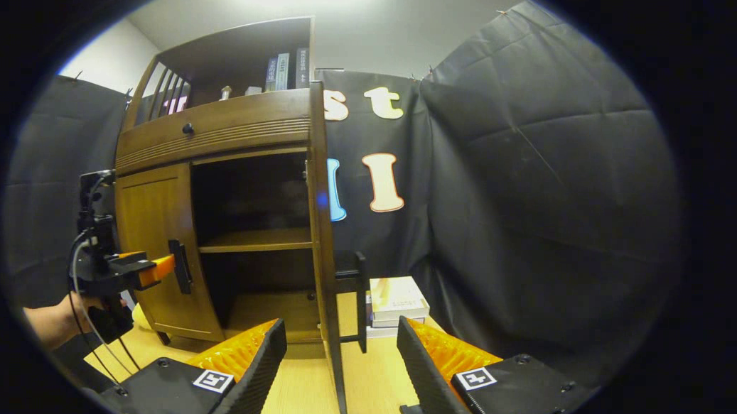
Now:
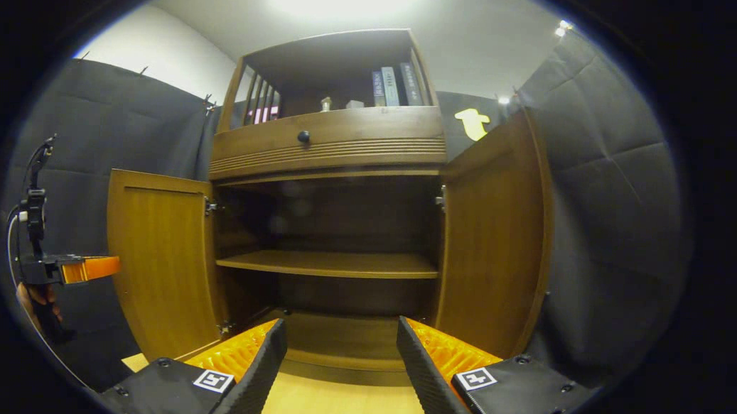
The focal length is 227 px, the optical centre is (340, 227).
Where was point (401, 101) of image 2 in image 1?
[289, 84]
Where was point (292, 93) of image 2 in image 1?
[202, 82]
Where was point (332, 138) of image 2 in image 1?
[213, 127]
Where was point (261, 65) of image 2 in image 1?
[172, 61]
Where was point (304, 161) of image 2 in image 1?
[188, 150]
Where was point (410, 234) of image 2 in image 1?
[307, 210]
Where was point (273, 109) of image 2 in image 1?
[182, 99]
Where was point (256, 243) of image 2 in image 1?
hidden
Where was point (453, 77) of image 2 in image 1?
[371, 58]
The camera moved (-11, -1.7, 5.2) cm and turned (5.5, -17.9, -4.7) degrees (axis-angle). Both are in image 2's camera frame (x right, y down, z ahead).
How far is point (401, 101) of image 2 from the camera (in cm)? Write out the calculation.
In image 1: (289, 84)
Lens distortion: too large to triangulate
Depth by eye ~ 55.3 cm
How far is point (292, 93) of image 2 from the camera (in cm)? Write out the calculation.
In image 1: (202, 82)
Lens distortion: too large to triangulate
Depth by eye ~ 90.0 cm
